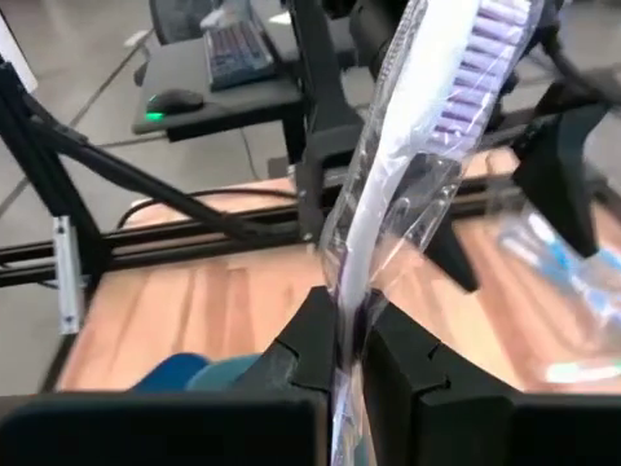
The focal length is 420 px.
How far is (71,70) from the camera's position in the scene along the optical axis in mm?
4063

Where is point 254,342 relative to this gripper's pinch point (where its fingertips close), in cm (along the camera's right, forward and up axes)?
(-7.5, 37.9, -10.8)

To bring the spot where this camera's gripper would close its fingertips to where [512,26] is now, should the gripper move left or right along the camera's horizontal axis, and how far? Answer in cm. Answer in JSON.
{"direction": "right", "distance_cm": 2.8}

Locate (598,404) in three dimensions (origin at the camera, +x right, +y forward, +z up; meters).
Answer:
(0.024, 0.035, -0.014)

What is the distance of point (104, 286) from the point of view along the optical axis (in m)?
0.590

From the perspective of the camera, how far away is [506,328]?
46.2cm

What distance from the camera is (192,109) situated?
0.858m

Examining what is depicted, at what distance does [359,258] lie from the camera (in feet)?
0.285

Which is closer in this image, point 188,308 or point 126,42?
point 188,308

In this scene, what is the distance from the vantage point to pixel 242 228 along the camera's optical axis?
0.592m

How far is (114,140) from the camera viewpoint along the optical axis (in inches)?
115.83

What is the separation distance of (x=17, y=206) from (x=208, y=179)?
1188 millimetres

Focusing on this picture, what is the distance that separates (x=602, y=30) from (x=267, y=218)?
397.3 cm

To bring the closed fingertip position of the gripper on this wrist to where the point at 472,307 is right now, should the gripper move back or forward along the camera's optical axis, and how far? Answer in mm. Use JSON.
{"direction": "forward", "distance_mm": 380}

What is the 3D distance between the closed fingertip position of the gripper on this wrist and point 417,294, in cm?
42.5

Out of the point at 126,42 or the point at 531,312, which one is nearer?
the point at 531,312

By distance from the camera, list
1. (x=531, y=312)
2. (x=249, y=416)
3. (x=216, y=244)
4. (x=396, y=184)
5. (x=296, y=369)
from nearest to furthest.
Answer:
(x=249, y=416), (x=296, y=369), (x=396, y=184), (x=531, y=312), (x=216, y=244)

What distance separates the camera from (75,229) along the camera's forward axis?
55.9 cm

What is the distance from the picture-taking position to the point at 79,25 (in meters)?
4.985

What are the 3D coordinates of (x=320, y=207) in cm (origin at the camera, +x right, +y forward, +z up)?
(0.6, 24.8, 1.5)

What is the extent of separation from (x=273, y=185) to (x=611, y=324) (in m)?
0.507

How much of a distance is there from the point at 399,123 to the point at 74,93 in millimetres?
4276

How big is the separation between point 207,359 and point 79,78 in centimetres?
428.5

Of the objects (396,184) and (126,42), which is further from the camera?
(126,42)

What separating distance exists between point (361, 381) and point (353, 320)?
0.53 inches

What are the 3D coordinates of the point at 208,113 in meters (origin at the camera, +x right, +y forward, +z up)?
(-0.206, 0.850, 0.242)

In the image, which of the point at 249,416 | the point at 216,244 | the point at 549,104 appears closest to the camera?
the point at 249,416
